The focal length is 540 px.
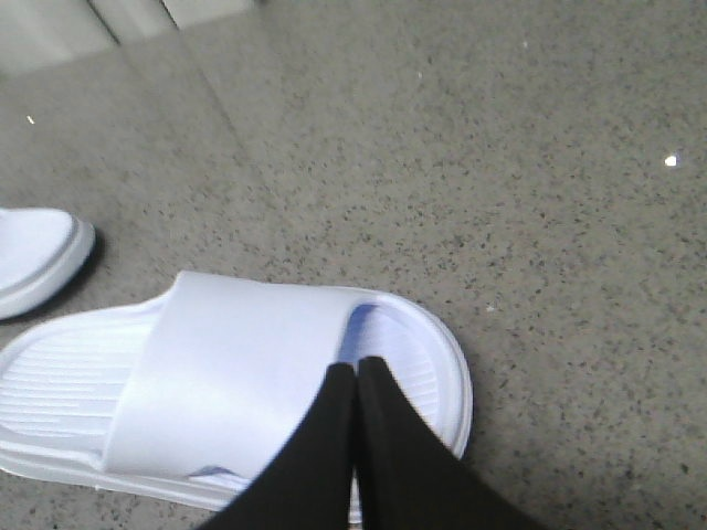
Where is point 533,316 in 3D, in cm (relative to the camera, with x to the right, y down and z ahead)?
(7.7, 2.8, 23.9)

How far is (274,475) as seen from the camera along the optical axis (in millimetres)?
73

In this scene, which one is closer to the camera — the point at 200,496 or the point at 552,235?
the point at 200,496

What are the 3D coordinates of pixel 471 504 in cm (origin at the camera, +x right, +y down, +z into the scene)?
(1.3, 3.0, 6.4)

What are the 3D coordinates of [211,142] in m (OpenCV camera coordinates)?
(-0.110, -0.083, 0.409)

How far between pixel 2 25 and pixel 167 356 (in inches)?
22.52

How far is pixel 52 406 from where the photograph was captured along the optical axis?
0.840ft

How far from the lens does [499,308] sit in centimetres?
24.6

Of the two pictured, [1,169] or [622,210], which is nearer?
[622,210]

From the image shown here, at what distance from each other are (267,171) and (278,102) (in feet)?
0.267

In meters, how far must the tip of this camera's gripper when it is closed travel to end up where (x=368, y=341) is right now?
0.120

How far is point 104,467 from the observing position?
0.204 m

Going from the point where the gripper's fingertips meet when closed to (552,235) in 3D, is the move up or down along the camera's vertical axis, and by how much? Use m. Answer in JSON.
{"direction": "up", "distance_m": 0.041}

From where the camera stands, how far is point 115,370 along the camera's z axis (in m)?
0.261

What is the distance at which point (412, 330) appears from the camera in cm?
22.7

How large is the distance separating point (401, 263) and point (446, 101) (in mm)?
135

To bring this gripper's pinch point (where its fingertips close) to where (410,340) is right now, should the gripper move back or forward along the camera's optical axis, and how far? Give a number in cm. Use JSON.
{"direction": "forward", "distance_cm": 11.0}

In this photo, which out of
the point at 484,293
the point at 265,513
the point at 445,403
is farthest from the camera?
the point at 484,293

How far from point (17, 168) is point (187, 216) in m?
0.219

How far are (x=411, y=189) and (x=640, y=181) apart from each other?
11.7 centimetres

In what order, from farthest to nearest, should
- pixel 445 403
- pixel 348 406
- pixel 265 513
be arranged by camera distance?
pixel 445 403
pixel 348 406
pixel 265 513

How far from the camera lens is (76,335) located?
28.0 cm

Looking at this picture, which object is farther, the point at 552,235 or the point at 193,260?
the point at 193,260

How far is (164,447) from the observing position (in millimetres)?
197

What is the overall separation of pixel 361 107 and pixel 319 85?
0.179 feet

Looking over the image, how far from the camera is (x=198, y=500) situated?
0.222 metres

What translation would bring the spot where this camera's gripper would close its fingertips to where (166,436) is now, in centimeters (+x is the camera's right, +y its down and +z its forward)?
(-7.0, 3.4, 8.0)
